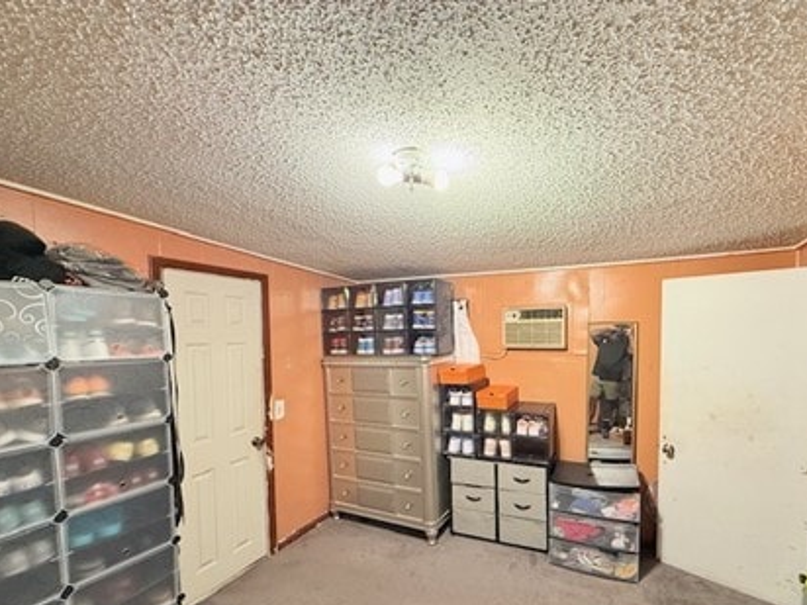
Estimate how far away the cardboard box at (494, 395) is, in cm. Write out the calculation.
Edge pixels: (475, 396), (518, 398)
Physical size ~ 32.1 cm
Apparent size = sqrt((518 - 475)**2 + (398 - 396)**2) = 43 px
Focal length ~ 390 px
Depth = focal length * physical size / apparent size = 390 * 32.1 / 43 = 291.1 cm
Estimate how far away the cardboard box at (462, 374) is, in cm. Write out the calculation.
Edge pixels: (436, 374), (486, 374)
Physical size ~ 37.9 cm
Apparent size = 486 - 436 = 50 px
Depth = focal length * physical size / apparent size = 390 * 37.9 / 50 = 295.6 cm
